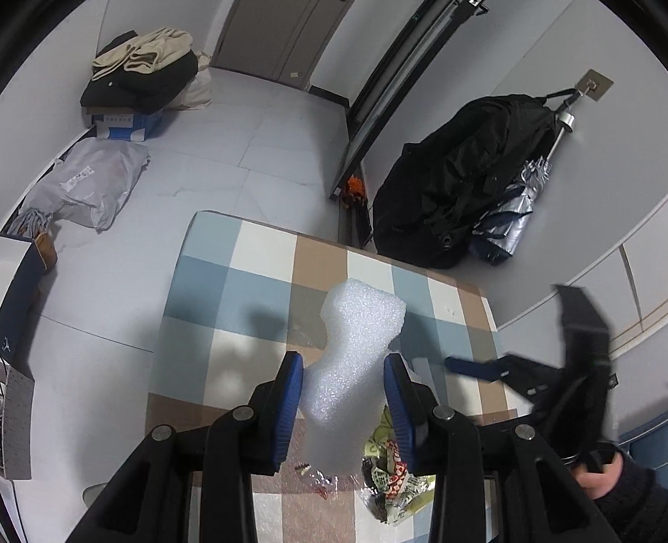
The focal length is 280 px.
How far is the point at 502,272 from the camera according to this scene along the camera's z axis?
1.463 ft

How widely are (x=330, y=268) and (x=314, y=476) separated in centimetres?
20.7

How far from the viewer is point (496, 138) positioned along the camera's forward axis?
1.144ft

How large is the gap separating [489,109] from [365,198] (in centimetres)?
72.7

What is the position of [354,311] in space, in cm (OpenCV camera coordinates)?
(0.9, 1.7, 11.6)

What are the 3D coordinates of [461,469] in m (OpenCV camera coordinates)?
(0.031, 0.047, 0.049)

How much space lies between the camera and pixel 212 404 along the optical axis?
17.2 cm

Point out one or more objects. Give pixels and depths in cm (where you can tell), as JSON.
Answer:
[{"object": "blue box", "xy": [126, 127]}, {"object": "folded umbrella", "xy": [517, 203], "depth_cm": 36.9}, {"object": "checked table", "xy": [235, 302], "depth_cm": 22.9}, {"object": "black coat", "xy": [468, 176], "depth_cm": 40.2}, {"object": "grey mailing bag", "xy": [91, 181]}]

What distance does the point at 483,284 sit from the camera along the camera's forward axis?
18.97 inches

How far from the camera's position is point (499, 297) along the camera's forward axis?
440 millimetres

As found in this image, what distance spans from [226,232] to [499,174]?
1.379 feet

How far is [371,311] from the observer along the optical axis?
11.8 cm

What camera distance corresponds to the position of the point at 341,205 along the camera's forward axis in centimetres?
110.0

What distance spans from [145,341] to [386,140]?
111.7 centimetres

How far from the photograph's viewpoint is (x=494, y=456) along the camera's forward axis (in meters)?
0.055

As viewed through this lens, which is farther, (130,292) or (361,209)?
(361,209)

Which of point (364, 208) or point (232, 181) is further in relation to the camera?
point (364, 208)

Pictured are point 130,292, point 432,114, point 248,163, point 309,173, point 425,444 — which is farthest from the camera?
point 309,173
